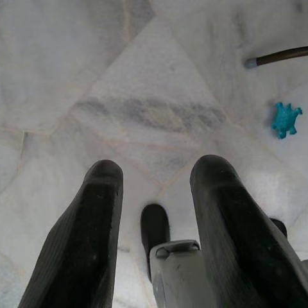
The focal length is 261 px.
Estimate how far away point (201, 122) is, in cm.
67.2
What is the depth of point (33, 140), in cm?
66.7
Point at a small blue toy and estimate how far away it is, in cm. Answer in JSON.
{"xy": [286, 119], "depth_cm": 65.6}
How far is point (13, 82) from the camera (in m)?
0.676
